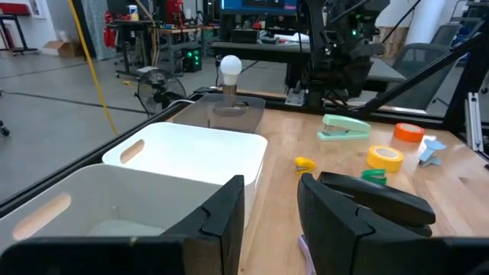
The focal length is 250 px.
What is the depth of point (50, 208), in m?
0.25
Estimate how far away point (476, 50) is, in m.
0.56
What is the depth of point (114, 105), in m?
3.15
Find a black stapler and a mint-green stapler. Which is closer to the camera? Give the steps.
Black stapler: at (399, 206), depth ≈ 30.7 cm
Mint-green stapler: at (345, 128), depth ≈ 61.4 cm
Depths: 30.7 < 61.4
Answer: black stapler
